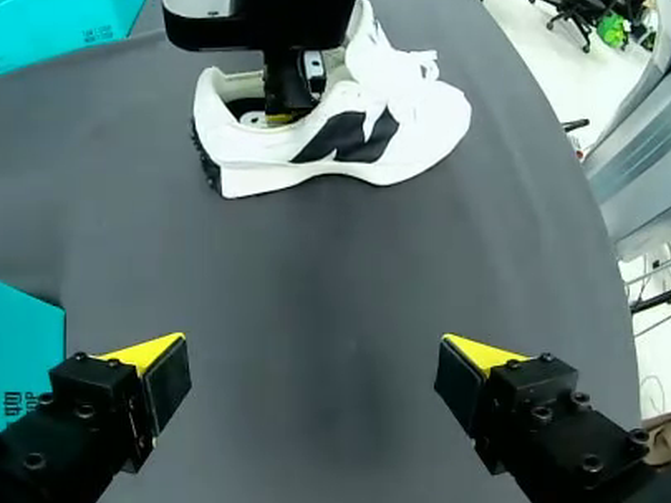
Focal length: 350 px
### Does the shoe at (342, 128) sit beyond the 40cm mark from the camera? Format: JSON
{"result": false}

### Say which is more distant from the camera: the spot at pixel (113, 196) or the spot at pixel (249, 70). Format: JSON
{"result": "spot at pixel (249, 70)"}

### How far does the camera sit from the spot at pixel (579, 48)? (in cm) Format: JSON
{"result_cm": 197.2}

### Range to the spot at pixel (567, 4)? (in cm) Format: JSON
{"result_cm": 184.3}

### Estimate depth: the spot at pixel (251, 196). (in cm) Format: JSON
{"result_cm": 32.8}

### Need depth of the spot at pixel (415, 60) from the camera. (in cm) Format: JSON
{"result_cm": 29.4}

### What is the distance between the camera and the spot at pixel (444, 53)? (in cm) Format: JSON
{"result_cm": 44.9}

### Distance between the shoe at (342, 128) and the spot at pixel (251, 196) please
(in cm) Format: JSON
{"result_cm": 11.1}

